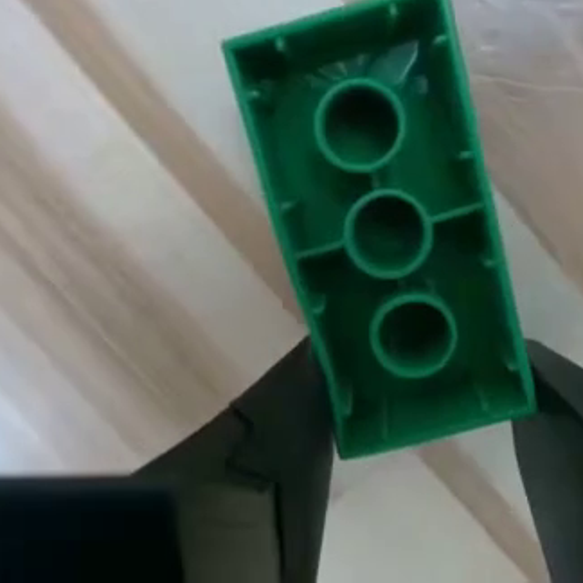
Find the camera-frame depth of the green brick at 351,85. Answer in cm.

Around 8.1 centimetres

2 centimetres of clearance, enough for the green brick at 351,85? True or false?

False

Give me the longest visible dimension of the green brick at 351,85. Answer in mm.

Around 64 millimetres

